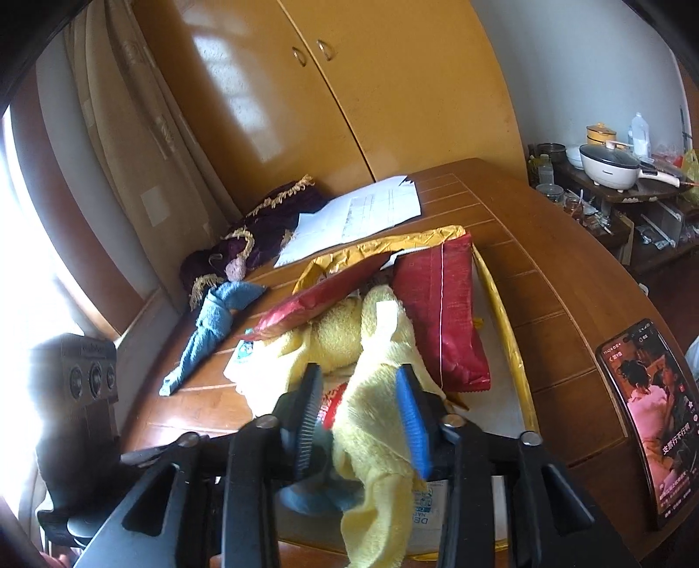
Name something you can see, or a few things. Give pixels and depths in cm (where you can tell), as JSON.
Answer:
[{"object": "lit phone", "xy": [651, 418]}, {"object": "yellow towel", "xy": [375, 418], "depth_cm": 12.1}]

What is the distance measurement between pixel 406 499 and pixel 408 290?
15.6cm

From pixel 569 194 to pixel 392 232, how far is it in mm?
930

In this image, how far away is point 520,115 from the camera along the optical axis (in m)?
0.873

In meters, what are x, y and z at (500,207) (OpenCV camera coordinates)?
(0.222, -0.144, 0.354)

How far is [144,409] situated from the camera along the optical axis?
13.17 inches

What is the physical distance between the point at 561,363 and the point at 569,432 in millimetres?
58

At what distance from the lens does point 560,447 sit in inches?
4.61

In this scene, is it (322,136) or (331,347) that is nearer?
(331,347)

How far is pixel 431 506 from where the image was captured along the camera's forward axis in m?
0.123

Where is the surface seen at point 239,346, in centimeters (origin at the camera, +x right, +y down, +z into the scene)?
(-14.5, 5.7, 31.0)

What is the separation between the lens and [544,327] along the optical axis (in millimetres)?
188

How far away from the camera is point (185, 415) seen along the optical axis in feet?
0.933

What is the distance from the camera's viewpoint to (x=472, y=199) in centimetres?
40.4

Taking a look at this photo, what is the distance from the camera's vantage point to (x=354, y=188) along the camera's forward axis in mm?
690

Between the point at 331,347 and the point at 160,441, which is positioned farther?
the point at 160,441

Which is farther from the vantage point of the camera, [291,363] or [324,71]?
[324,71]

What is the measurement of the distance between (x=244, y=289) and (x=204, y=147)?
0.542 meters
